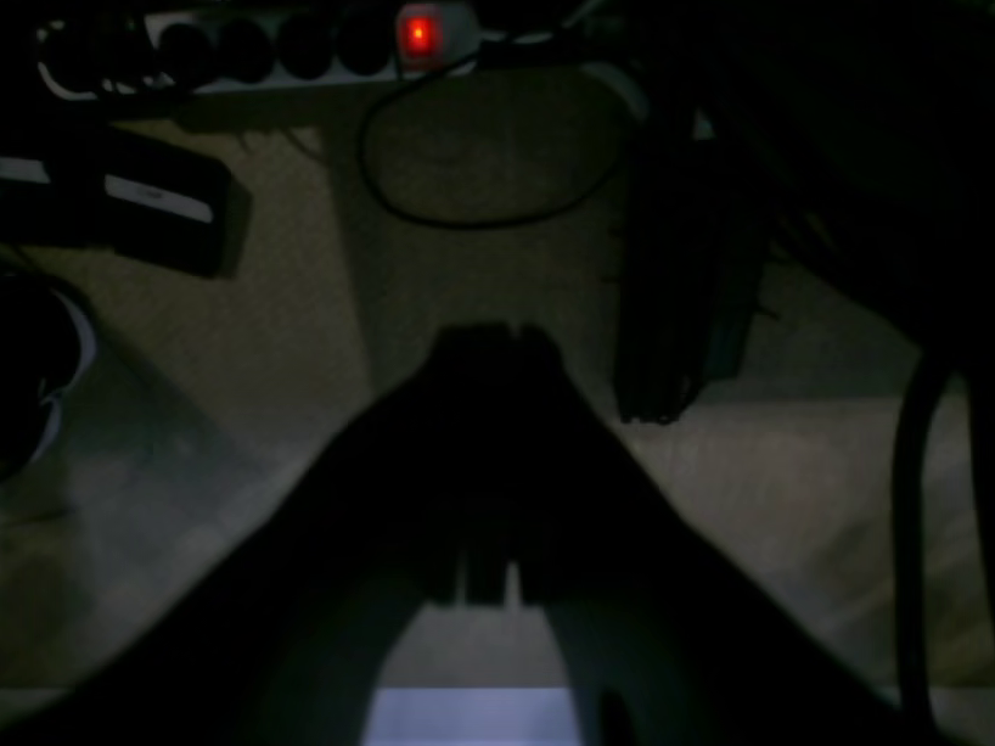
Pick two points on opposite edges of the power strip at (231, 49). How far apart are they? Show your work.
True size ≈ 30.3 cm
Edges: (39, 61), (481, 34)
Apparent size = √((481 - 39)² + (61 - 34)²) = 443 px
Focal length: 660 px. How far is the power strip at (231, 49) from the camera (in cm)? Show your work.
Distance = focal length · true size / apparent size = 660 · 30.3 / 443 = 45.1 cm
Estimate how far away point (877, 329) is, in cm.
71.6
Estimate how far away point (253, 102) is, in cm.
55.1
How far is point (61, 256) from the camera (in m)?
0.66
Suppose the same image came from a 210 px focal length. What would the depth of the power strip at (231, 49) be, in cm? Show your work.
Distance = focal length · true size / apparent size = 210 · 30.3 / 443 = 14.4 cm
